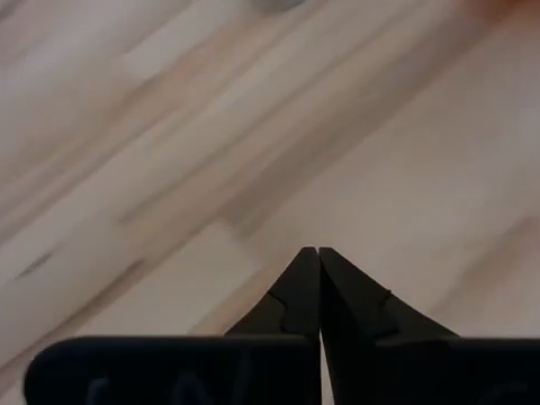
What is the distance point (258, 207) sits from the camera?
233 millimetres

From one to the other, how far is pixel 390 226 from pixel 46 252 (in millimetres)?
216

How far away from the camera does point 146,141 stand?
234 mm

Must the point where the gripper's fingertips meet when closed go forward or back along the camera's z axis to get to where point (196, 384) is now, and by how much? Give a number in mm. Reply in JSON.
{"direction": "back", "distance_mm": 73}

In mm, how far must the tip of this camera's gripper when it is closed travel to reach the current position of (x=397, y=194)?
147

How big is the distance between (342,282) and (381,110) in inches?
7.39

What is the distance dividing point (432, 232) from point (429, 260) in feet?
0.061

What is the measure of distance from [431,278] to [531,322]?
75mm

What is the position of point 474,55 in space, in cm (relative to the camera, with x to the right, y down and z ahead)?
(14.2, -10.2, 24.5)

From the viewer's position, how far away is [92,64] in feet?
0.778

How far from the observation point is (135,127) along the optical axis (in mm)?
235

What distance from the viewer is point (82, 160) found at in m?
0.232

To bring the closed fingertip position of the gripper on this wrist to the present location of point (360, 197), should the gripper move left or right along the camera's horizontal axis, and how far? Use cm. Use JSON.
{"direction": "right", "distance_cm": 4.4}

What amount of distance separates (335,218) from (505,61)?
0.540ft

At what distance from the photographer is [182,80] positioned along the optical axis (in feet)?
0.781

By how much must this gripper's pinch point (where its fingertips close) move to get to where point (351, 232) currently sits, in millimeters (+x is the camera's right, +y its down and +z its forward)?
(37, -1, 125)

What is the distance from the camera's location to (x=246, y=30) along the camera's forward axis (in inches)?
9.51

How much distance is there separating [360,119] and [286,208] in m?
0.077

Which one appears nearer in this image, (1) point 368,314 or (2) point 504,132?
(1) point 368,314

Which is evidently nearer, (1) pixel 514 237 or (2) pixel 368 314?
(2) pixel 368 314

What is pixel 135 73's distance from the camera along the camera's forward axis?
23.7 centimetres

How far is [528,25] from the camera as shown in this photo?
248 mm

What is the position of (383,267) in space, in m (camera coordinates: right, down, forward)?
(0.073, 0.042, 0.232)

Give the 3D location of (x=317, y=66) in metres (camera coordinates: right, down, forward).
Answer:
(0.032, -0.090, 0.241)
